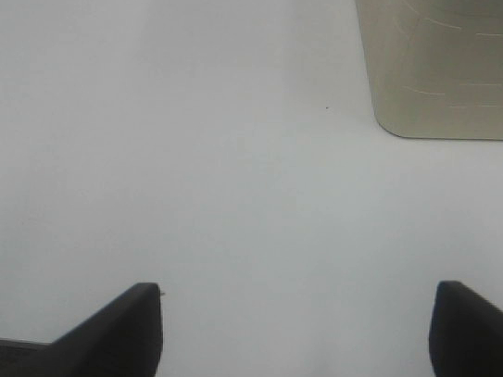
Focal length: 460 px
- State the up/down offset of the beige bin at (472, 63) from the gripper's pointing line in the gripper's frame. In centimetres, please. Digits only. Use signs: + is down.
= -3.9
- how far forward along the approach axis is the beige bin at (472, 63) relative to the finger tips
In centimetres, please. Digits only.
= 26.7
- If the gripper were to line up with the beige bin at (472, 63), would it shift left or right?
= right
